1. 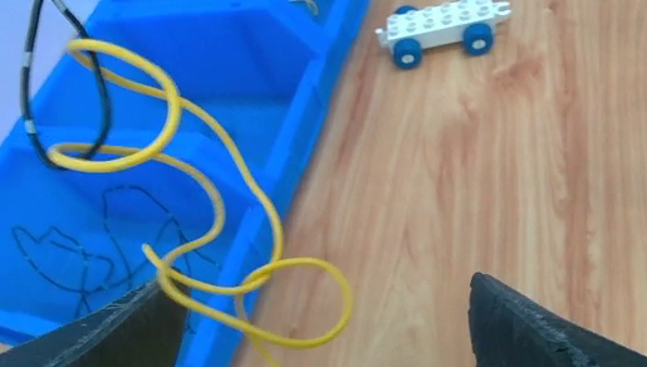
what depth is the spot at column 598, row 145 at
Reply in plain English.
It's about 16.1 inches away.

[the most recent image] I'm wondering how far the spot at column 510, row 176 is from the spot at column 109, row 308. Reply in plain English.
The distance is about 14.2 inches.

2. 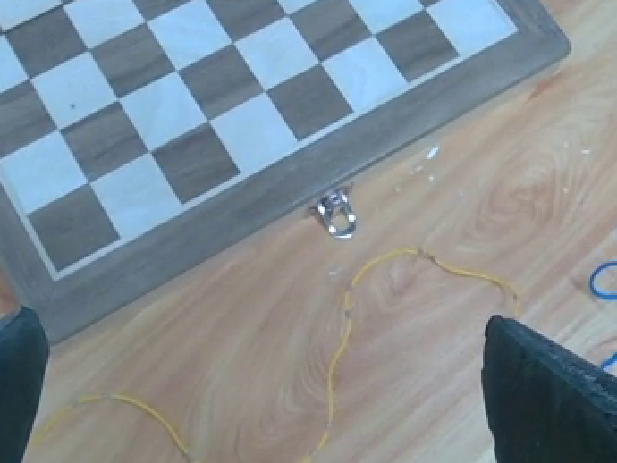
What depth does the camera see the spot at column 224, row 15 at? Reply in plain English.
Its depth is about 14.7 inches.

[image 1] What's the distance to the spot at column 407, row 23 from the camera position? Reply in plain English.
About 20.2 inches.

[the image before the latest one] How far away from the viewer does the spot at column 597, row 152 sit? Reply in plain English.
It's about 16.0 inches away.

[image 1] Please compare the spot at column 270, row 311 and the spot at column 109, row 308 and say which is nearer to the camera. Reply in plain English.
Going with the spot at column 109, row 308.

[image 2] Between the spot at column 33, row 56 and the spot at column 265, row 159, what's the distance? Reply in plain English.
Estimated: 4.7 inches.

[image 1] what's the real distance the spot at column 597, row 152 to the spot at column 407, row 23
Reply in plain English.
Just about 8.2 inches.

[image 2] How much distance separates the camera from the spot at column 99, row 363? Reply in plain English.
13.5 inches, roughly.

